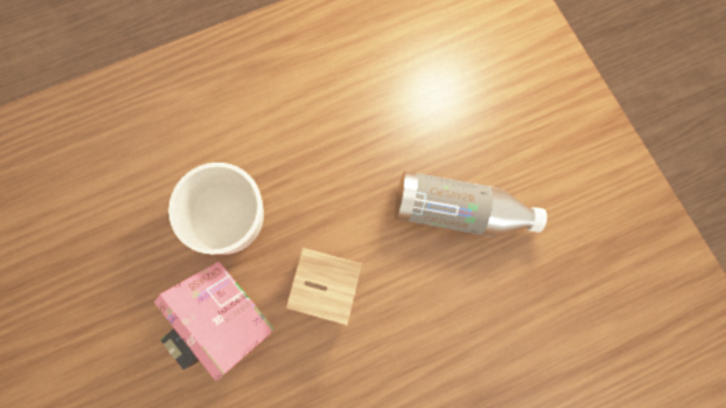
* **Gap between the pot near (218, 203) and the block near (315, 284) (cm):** 6
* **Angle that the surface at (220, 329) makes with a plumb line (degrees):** 40
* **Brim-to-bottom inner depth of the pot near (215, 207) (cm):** 6
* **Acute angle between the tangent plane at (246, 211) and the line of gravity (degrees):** 90
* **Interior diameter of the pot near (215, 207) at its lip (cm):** 10
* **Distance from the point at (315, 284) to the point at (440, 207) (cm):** 18
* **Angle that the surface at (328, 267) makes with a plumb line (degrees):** 90
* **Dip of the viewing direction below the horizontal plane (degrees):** 77
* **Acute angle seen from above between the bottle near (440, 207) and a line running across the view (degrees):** 10
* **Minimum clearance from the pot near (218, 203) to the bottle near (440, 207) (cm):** 17
